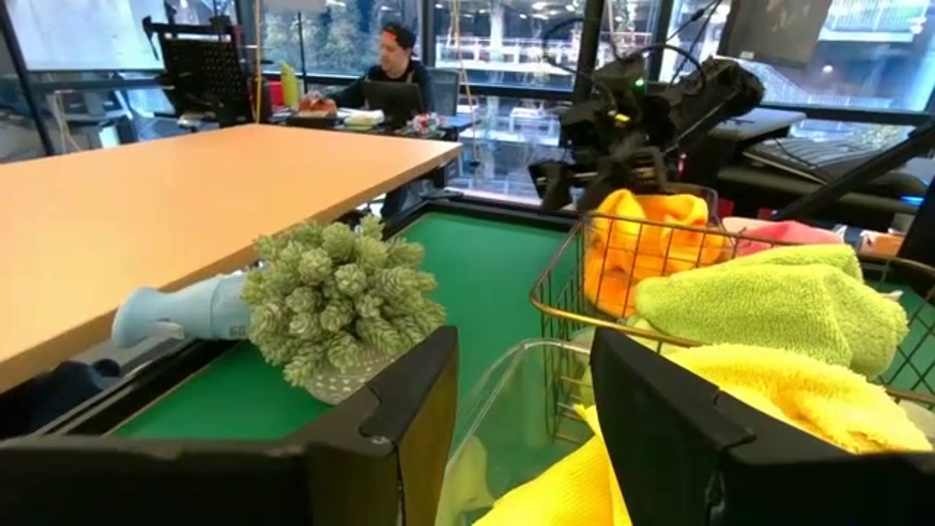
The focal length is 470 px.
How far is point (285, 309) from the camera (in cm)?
32.0
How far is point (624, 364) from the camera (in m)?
0.086
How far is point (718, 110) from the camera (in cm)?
73.3
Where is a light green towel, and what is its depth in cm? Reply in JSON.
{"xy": [783, 298], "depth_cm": 27.8}
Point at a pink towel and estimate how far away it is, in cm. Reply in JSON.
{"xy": [794, 227], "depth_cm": 52.5}
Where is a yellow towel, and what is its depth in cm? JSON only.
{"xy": [810, 393], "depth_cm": 23.3}
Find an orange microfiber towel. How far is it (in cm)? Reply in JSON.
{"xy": [634, 250], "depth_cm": 51.7}
